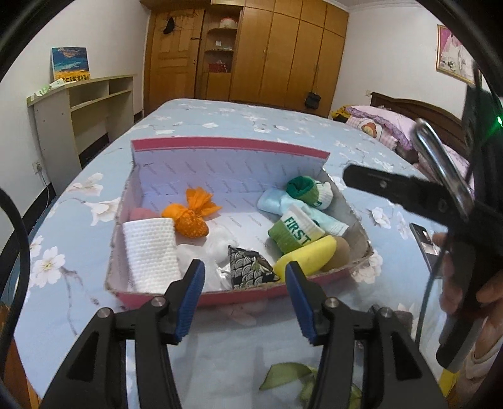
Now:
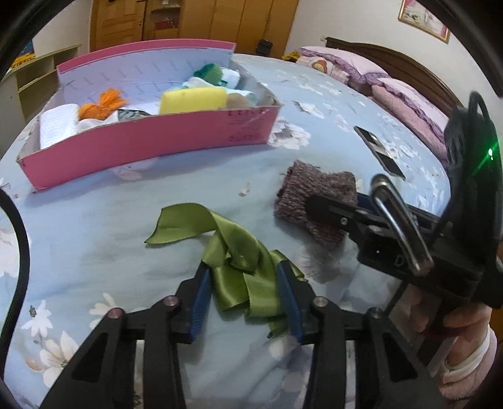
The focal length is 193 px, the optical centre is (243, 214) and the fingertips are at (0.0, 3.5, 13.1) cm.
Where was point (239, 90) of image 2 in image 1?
[336, 222]
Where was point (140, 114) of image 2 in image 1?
[257, 262]
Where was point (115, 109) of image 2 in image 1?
[208, 219]
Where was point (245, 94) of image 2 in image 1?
[343, 233]
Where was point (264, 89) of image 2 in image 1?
[356, 221]
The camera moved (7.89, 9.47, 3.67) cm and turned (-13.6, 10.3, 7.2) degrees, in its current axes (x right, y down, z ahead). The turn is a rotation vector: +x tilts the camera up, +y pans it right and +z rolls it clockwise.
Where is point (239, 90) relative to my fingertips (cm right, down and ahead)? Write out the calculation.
Same point in image 1: (336, 222)
Lens distortion: too large to triangulate
Depth by eye ≈ 19.7 cm
Right of the camera ≈ -0.5 cm
Down from the camera ≈ -14.9 cm
Offset = (right, down, depth) - fingertips = (-0.5, -14.9, 19.7) - (0.0, 3.5, 13.1) = (-0.5, -18.4, 6.6) cm
Would closing now pinch that exact spot? no
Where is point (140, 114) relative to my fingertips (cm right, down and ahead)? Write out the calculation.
Same point in image 1: (257, 262)
Lens distortion: too large to triangulate
Depth by eye ≈ 14.1 cm
Right of the camera ≈ -9.5 cm
Down from the camera ≈ -9.3 cm
Offset = (right, down, depth) - fingertips = (-9.5, -9.3, 14.1) - (0.0, 3.5, 13.1) = (-9.5, -12.8, 1.0) cm
Would closing now pinch that exact spot? no
